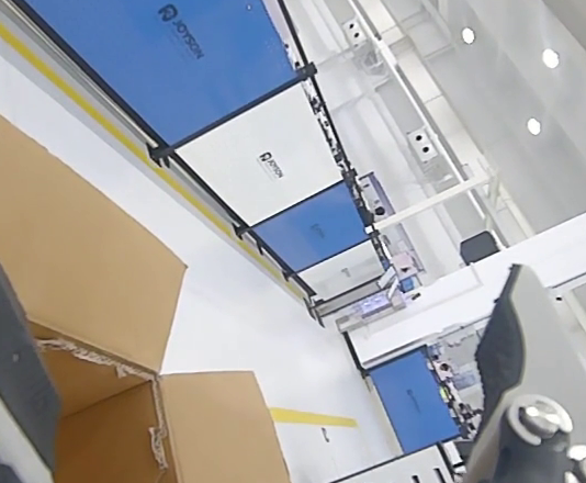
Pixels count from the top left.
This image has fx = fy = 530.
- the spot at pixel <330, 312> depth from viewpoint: 6.635 meters
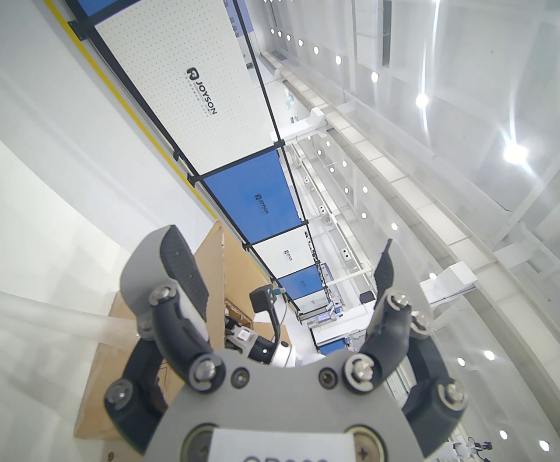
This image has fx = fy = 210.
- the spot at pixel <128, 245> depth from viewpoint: 1.197 meters
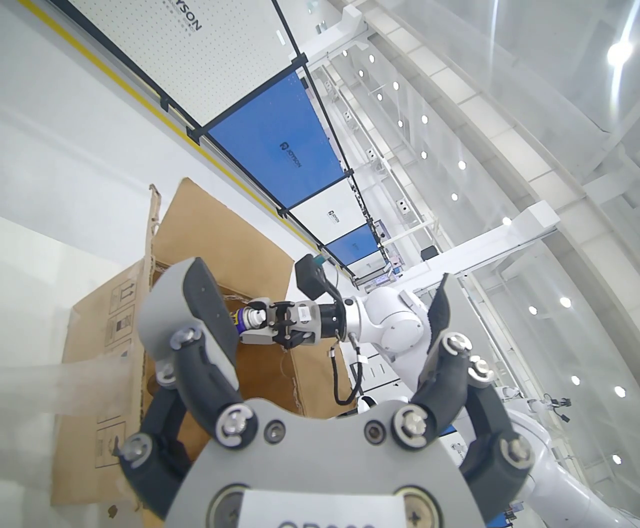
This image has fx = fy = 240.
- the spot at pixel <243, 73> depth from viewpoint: 1.806 meters
